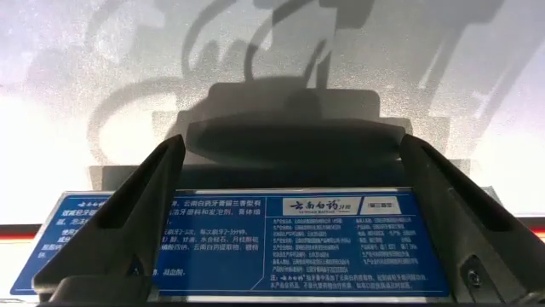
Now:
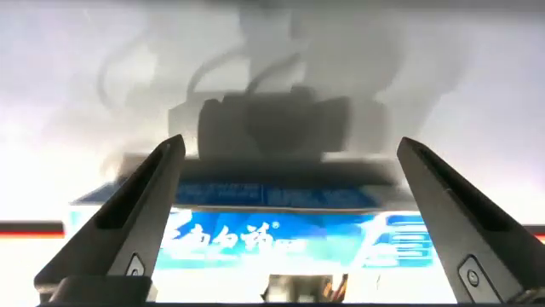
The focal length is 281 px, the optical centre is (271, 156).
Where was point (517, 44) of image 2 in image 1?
out of view
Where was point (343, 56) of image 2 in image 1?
out of view
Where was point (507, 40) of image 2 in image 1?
out of view
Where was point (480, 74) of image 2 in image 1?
out of view
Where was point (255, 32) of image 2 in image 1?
out of view
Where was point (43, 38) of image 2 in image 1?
out of view
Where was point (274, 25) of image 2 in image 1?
out of view
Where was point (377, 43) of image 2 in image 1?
out of view
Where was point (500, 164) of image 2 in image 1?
out of view
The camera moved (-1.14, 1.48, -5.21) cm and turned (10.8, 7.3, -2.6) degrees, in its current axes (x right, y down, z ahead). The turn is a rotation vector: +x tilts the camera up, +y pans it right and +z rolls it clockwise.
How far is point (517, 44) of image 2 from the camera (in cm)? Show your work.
In image 1: out of view, so can't triangulate
Depth by eye ≈ 18.6 cm
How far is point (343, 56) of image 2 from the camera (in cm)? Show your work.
In image 1: out of view, so can't triangulate
Depth by eye ≈ 17.6 cm
